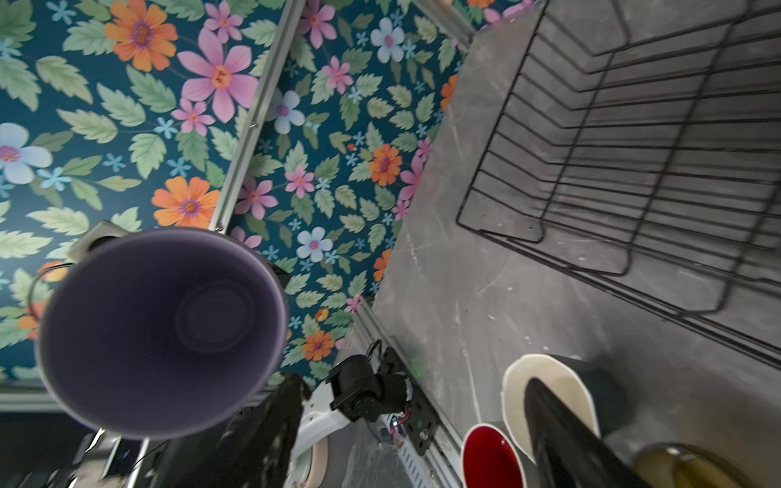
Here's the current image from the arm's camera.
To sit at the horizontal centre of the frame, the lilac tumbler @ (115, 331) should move right.
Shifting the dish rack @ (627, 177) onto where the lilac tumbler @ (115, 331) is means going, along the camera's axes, 16 inches left, 4 inches down and 8 inches back.
